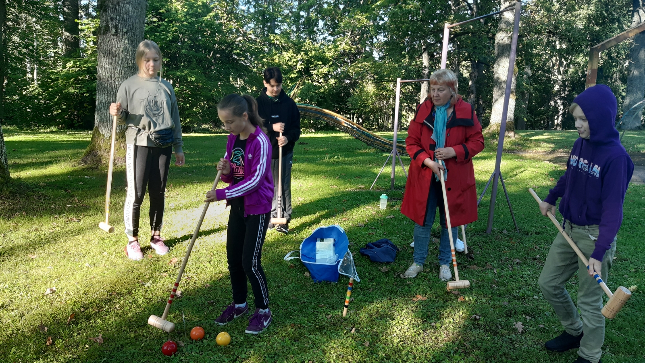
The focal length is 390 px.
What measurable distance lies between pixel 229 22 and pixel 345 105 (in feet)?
33.0

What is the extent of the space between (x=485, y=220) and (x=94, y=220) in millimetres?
6110

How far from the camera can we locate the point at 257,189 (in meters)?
3.11

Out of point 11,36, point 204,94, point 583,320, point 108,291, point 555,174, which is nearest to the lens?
point 583,320

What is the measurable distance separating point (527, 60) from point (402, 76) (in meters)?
7.10

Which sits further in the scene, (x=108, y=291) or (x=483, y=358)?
(x=108, y=291)

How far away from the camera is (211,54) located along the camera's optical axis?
23234 millimetres

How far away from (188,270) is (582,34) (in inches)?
906

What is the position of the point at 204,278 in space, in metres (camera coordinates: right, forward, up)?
(-1.27, 4.23, -1.04)

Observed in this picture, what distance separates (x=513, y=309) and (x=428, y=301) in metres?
0.81

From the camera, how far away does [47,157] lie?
9.93m

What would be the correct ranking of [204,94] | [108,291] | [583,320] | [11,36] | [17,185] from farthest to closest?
[204,94]
[11,36]
[17,185]
[108,291]
[583,320]

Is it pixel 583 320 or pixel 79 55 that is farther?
pixel 79 55

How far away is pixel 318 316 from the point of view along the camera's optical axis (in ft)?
12.0

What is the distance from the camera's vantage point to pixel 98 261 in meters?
4.48

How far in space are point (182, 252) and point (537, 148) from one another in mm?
15415

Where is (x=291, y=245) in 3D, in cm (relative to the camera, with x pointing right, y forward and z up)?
(-41, 523, -85)

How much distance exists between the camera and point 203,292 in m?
3.95

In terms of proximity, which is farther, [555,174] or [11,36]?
[11,36]

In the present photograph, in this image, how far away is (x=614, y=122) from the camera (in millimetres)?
2686

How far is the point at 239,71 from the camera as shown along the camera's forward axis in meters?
24.7

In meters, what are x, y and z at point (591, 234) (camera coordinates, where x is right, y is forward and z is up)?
(1.91, 2.78, -0.37)

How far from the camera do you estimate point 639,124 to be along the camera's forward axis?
2381cm
